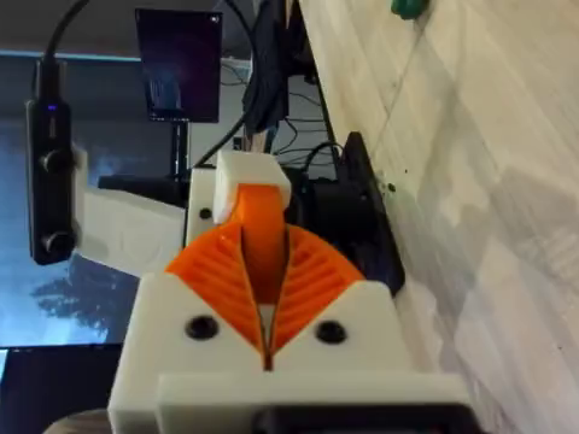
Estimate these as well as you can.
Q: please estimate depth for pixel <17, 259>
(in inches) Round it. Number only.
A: 103
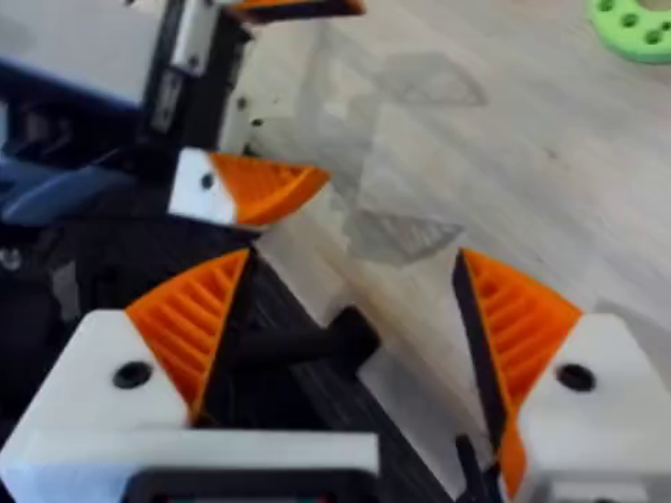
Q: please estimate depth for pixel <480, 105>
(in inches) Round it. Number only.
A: 16
